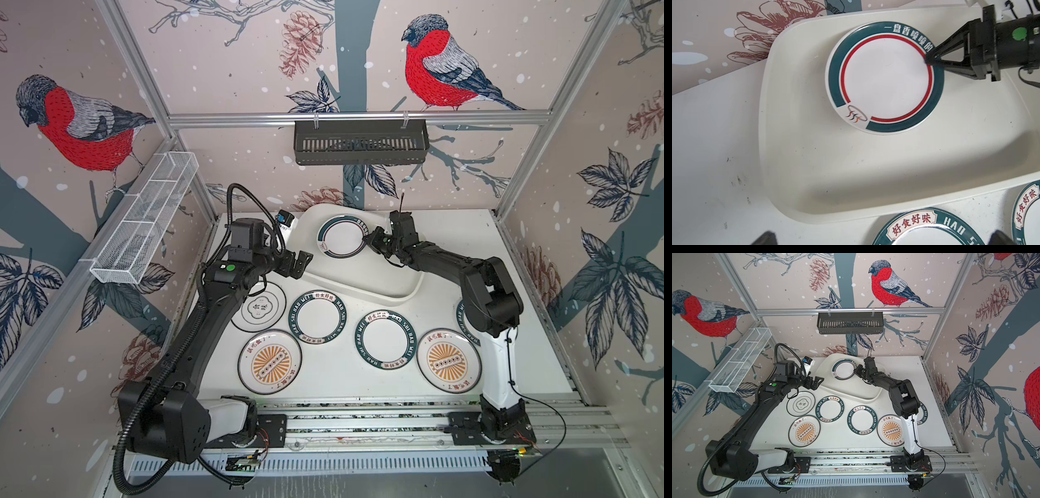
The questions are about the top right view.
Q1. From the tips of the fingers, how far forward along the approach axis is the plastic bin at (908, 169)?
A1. approx. 22 cm

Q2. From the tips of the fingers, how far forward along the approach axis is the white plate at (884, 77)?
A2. approx. 28 cm

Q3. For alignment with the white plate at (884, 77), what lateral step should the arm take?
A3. 1 cm to the right

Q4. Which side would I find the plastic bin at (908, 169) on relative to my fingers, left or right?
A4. right

